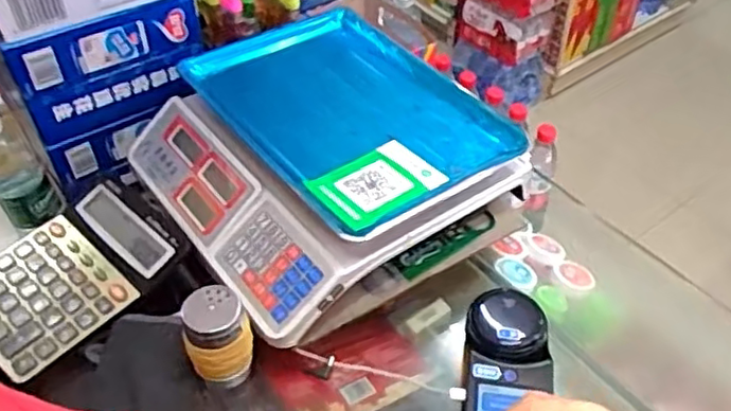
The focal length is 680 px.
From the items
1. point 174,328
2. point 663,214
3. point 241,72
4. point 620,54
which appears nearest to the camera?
point 174,328

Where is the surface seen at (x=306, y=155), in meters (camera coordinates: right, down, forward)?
(-0.059, -0.050, 0.684)

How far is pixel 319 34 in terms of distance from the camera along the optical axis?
2.752ft

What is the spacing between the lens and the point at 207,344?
0.572 meters

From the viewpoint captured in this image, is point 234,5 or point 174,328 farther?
point 234,5

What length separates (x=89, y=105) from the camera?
0.771 metres

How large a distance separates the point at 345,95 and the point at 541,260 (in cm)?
33.4

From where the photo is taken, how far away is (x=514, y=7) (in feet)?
6.831

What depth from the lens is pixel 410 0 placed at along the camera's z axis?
4.537 feet

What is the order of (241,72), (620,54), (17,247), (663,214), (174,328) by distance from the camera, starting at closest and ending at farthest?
1. (174,328)
2. (17,247)
3. (241,72)
4. (663,214)
5. (620,54)

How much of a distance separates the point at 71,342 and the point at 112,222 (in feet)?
0.447

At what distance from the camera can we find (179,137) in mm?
757

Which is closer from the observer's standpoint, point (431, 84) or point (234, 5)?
point (431, 84)

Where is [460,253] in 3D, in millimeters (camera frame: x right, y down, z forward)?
(102, 52, 735)

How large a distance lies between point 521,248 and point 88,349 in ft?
1.711

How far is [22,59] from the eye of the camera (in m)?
0.694

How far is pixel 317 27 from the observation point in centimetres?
84.8

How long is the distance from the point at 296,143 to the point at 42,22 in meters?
0.277

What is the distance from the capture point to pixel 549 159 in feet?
4.003

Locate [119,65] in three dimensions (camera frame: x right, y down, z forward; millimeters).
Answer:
(-272, -155, 762)

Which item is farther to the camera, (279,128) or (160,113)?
(160,113)

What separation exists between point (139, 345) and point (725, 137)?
6.497 feet

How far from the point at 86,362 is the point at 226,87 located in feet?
1.058
